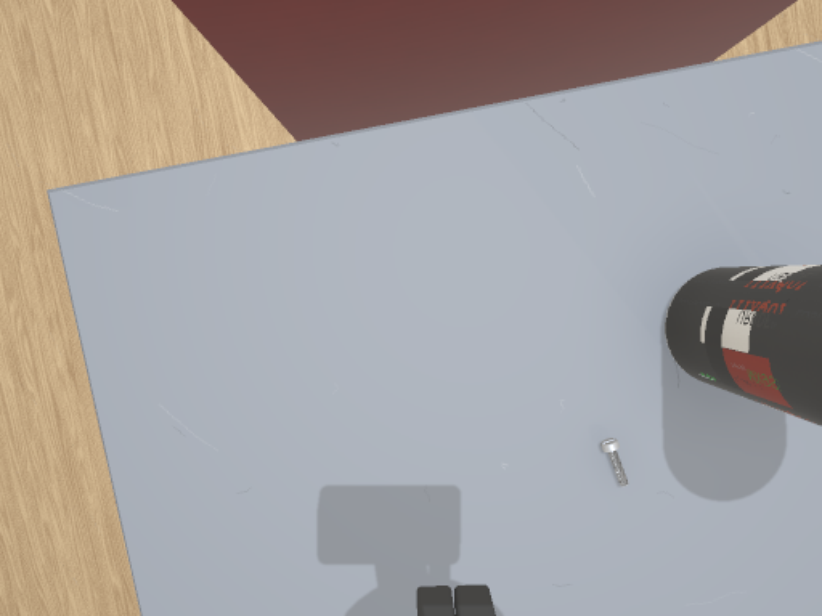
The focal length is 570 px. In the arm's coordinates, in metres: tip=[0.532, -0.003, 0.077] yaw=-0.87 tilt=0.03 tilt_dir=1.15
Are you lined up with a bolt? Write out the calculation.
Bolt: pixel (614, 456)
Where the gripper would land: (437, 469)
Error right in the image ≈ 0.080 m
Error up in the image ≈ 0.006 m
Image right, in the arm's axes = (cos(yaw), sin(yaw)) = (cos(-0.87), sin(-0.87)) = (0.645, -0.764)
Image up, in the arm's axes = (-sin(yaw), cos(yaw)) = (0.764, 0.645)
Move = error right × image right + error up × image up = 0.080 × (0.645, -0.764) + 0.006 × (0.764, 0.645) = (0.056, -0.057) m
Goal = tip + move = (0.532, -0.003) + (0.056, -0.057) = (0.588, -0.060) m
Distance to move = √(0.056² + (-0.057)²) = 0.080 m
Lined up (within 0.02 m)? 0.080 ≥ 0.02, so no
